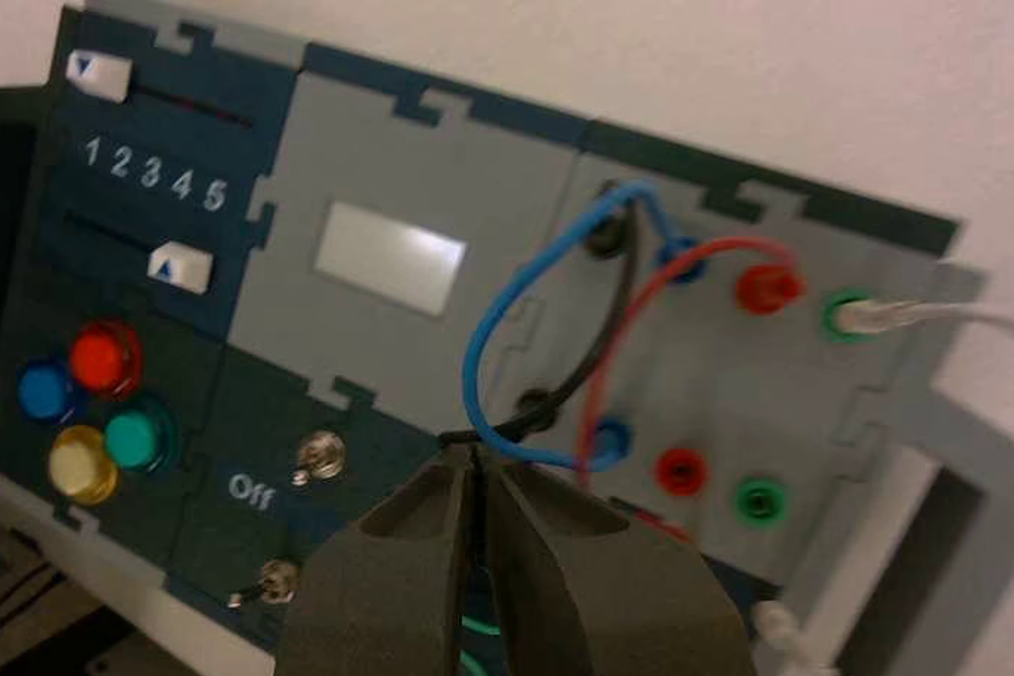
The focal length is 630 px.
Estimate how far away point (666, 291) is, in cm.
18.4
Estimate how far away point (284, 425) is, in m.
0.23
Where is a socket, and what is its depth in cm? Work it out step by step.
Location: (682, 470)
Opposite edges: (654, 472), (707, 472)
Span in the image = 707 - 654 = 53 px
Physical span ~ 1.5 cm
Distance from the camera = focal length * physical span / span in the image = 630 * 1.5 / 53 = 17.8 cm
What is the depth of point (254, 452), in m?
0.23
